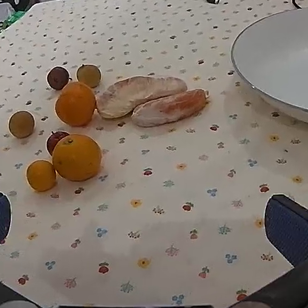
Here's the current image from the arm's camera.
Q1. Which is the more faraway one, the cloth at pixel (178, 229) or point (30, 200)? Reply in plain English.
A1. Farther: point (30, 200)

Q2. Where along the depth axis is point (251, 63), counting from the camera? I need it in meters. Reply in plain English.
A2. It's 0.367 metres away.

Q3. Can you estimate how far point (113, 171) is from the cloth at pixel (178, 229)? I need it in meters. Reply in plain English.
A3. About 0.083 metres.

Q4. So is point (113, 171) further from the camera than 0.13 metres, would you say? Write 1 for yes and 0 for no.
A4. 1

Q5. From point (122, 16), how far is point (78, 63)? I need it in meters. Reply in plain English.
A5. The distance is about 0.143 metres.

